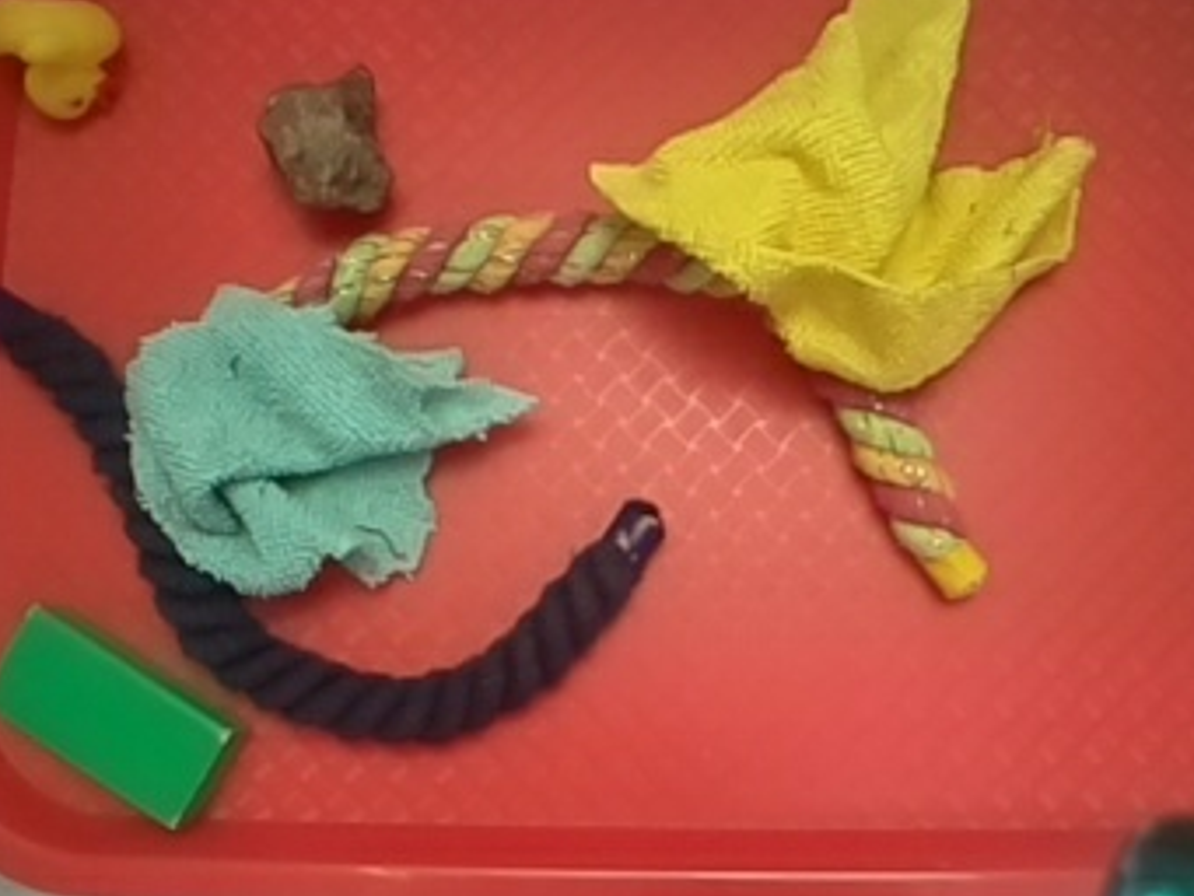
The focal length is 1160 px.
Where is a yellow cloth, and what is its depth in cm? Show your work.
Position in the image: (856, 201)
Endpoints: (788, 67), (1010, 300)
Span in the image = sqrt((1010 - 788)**2 + (300 - 67)**2) = 322 px
Real span ~ 8.1 cm
Depth = focal length * real span / span in the image = 1160 * 8.1 / 322 = 29.2 cm
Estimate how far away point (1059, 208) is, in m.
0.296
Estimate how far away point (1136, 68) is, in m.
0.310
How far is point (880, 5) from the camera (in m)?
0.297
